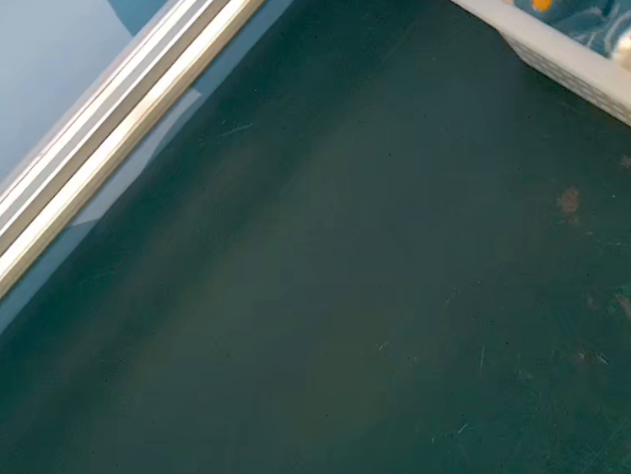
Checking: how far is point (40, 433) from my camera right now? Answer in inches. Round it. Number only. Answer: 17
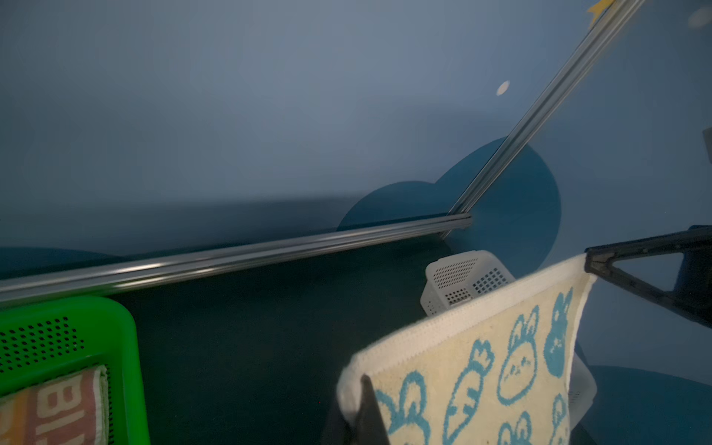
Checking: how far is point (352, 154) from my camera right now? Answer in inches. Round it. Number only. Answer: 18
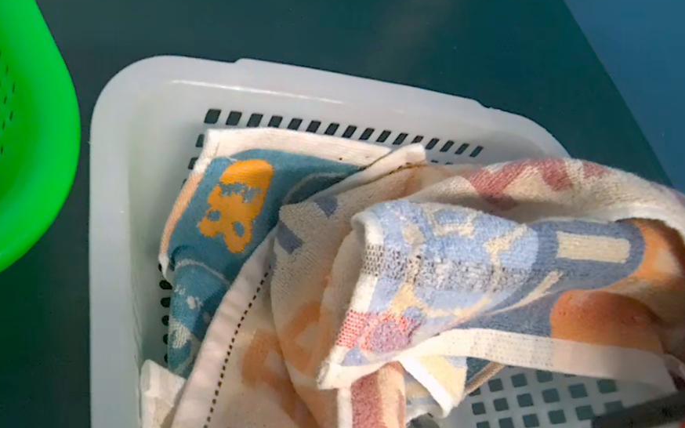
Checking: how far is point (344, 1) from my camera right now? Answer in inches. Round it. Number only. Answer: 17
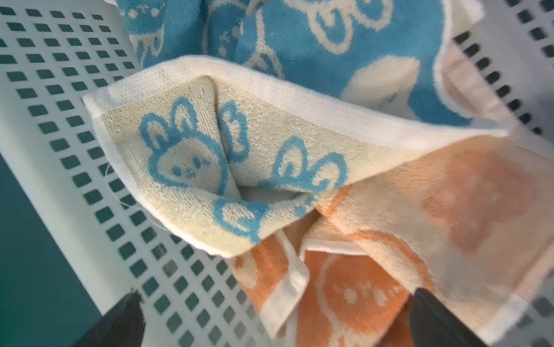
Checking: how far is point (154, 303) from my camera right now? Answer in inches. Round it. Number only. Answer: 6
